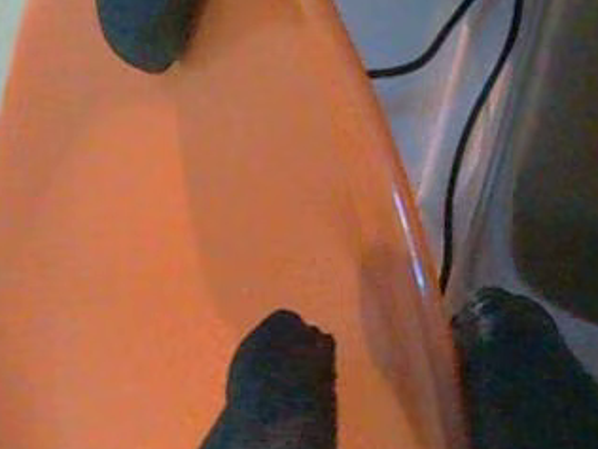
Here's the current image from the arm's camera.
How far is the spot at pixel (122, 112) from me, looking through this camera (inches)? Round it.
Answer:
7 inches
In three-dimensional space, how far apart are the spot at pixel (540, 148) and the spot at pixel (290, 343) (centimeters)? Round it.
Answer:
39 centimeters
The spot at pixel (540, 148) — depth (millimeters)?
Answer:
444 millimeters
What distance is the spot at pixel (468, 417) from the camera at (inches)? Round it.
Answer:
3 inches
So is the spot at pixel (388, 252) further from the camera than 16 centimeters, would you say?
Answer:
no
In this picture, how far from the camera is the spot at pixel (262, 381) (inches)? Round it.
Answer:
3 inches
